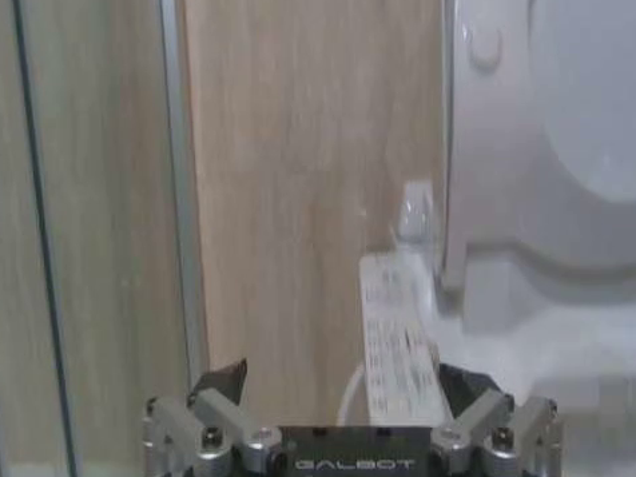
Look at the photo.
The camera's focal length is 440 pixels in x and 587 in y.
does pixel <529, 259> sit closer to the lens than pixel <291, 66> does
Write 1 for yes and 0 for no.
Answer:
1
does pixel <12, 314> sit closer to the lens than pixel <82, 27> does
Write 1 for yes and 0 for no.
Answer:
1
does pixel <512, 278> sit closer to the lens than pixel <314, 247> does
Write 1 for yes and 0 for no.
Answer:
1
How far off is pixel <532, 273> from whoever took this picture?
Answer:
0.490 m
how far apart pixel <529, 259> and pixel <291, 66>
Answer:
0.499 m
